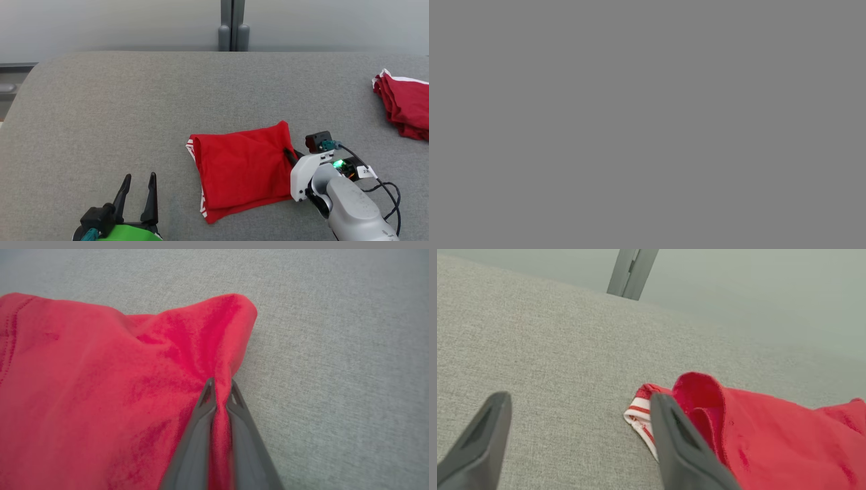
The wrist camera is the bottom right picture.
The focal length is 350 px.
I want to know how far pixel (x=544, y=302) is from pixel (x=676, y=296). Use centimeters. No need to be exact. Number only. 48
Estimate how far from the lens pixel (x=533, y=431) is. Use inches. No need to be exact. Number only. 8
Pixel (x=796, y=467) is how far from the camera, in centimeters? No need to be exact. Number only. 23
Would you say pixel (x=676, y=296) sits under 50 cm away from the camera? No
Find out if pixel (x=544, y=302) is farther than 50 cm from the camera No
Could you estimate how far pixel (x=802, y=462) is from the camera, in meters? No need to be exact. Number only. 0.23
